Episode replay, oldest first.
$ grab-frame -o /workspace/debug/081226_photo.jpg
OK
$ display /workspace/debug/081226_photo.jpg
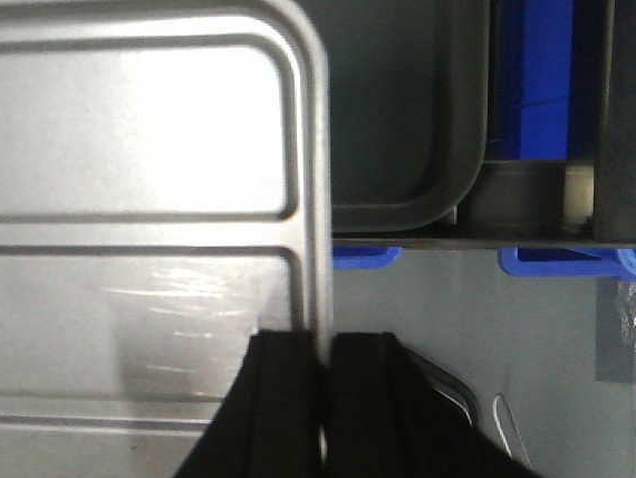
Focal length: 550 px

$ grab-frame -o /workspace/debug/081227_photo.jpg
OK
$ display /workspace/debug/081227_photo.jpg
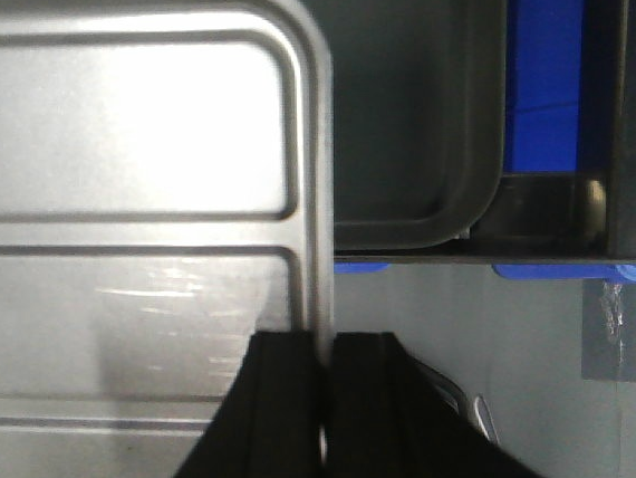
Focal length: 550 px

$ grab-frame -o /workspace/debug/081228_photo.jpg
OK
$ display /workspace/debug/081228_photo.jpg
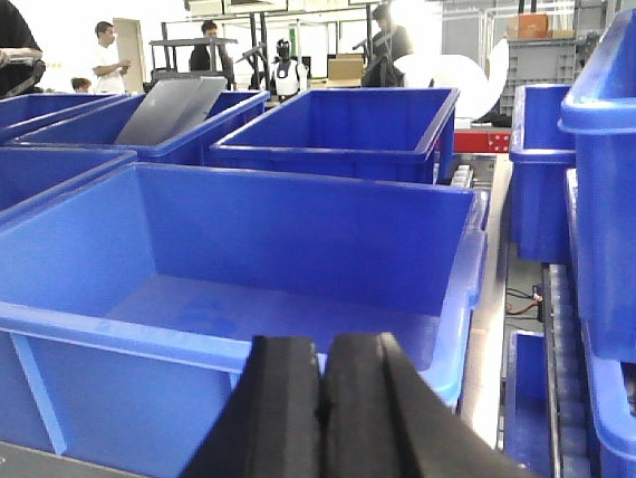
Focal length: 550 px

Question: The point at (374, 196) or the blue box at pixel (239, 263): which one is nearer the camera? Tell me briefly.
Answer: The point at (374, 196) is closer.

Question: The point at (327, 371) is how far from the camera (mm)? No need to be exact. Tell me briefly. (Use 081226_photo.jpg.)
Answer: It's about 104 millimeters away.

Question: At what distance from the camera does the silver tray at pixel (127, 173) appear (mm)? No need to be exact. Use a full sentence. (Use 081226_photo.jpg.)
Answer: The camera is 137 millimeters from the silver tray at pixel (127, 173).

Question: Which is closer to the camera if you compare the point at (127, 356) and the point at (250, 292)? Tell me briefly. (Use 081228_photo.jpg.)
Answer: The point at (127, 356).

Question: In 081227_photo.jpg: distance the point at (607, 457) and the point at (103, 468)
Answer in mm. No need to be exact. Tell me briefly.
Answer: Straight line: 1018 millimeters.

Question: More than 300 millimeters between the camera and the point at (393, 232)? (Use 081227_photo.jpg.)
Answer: nope

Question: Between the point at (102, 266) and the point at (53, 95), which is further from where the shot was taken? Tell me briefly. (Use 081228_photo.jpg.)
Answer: I'd go with the point at (53, 95).

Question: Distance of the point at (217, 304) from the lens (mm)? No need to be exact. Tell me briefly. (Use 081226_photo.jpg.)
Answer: Maybe 141 millimeters.

